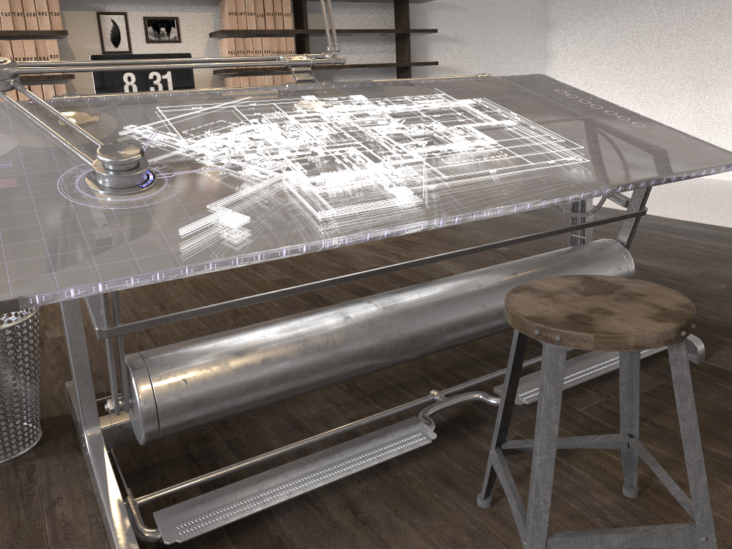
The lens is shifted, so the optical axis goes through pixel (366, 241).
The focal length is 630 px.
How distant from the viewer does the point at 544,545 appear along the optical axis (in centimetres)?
105

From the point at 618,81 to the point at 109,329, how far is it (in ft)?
18.7

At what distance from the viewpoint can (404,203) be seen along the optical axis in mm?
1392

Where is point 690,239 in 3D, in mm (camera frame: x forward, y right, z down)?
(3447, 1769, -13)

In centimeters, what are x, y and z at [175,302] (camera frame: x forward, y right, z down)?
(286, -86, 27)

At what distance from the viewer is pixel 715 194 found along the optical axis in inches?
183

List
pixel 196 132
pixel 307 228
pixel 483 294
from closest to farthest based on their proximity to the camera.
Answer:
pixel 307 228 < pixel 196 132 < pixel 483 294

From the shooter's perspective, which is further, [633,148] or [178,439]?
[633,148]

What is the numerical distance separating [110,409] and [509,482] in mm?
837

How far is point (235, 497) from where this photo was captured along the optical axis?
1.34 meters

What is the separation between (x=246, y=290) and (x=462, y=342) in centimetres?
147

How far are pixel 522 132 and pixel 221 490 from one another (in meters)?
1.28

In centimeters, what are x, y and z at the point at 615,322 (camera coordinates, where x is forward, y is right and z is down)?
(102, 40, 13)

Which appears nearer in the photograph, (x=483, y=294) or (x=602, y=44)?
(x=483, y=294)

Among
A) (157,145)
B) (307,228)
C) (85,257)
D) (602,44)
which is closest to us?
(85,257)

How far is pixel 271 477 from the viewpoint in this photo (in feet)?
4.56

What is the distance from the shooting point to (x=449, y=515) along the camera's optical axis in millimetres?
1361

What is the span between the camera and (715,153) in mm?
1947

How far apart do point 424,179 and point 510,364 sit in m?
0.50

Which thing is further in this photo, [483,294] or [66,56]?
[66,56]

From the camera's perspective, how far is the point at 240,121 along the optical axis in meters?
1.71

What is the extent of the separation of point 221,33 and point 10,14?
4.37 feet

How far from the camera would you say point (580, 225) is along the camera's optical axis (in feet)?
6.21
